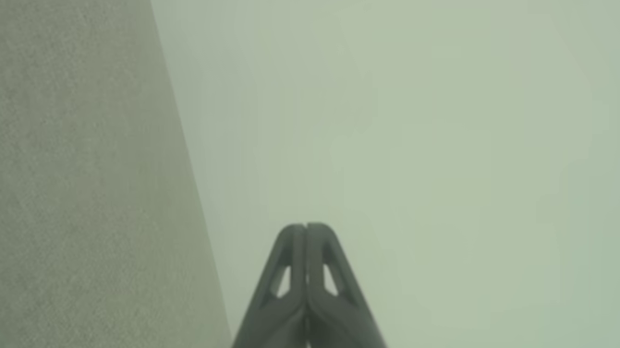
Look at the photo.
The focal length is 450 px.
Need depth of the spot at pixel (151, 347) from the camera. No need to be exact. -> Around 0.29 m
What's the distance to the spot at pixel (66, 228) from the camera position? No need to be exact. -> Around 0.22 m
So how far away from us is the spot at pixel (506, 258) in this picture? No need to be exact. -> Around 0.64 m
